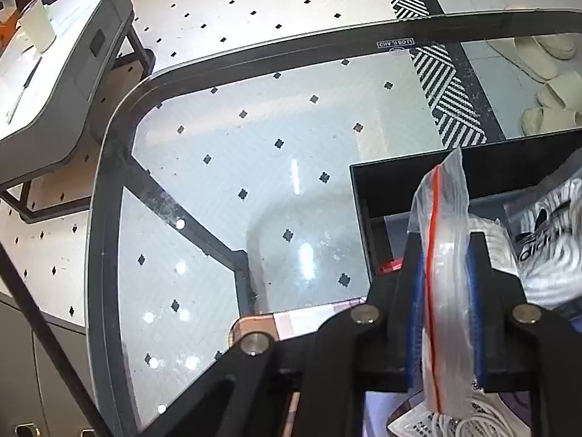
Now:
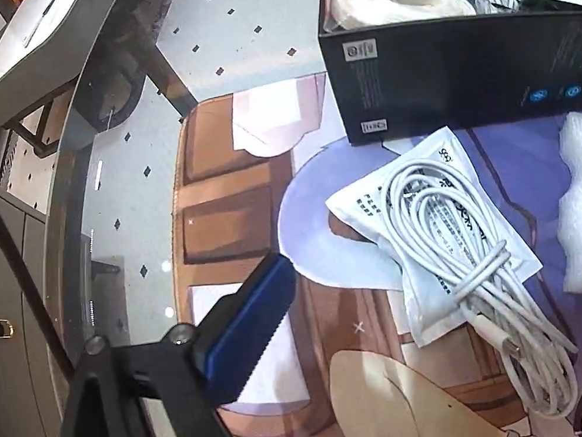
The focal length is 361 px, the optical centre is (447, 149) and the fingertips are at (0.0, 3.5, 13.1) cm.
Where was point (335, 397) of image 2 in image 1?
out of view
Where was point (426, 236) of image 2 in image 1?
out of view
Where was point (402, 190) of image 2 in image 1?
[449, 421]
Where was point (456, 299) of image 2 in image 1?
out of view
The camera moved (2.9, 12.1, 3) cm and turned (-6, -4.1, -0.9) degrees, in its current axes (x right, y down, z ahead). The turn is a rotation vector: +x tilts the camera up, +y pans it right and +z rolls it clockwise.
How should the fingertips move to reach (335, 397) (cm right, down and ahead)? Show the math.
In image 1: out of view, so can't triangulate
Depth ≈ 12.4 cm
Right of the camera ≈ -4.9 cm
Down from the camera ≈ 10.7 cm
Offset = (right, down, depth) - fingertips = (-4.9, 10.7, 12.4) - (0.0, 3.5, 13.1) = (-4.9, 7.2, -0.7) cm
If I closed now, would that point be between the fingertips? no
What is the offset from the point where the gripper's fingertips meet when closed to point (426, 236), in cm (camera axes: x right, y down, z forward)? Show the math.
In image 1: out of view, so can't triangulate
Depth ≈ 13.8 cm
Right of the camera = (x - centre x) × depth / focal length = (426 - 447) × 13.8 / 361 = -0.8 cm
Down from the camera = (y - centre y) × depth / focal length = (236 - 149) × 13.8 / 361 = 3.3 cm
Offset = (right, down, depth) - fingertips = (-0.8, 3.3, 13.8) - (0.0, 3.5, 13.1) = (-0.8, -0.2, 0.7) cm
If I closed now, would that point be between the fingertips? maybe
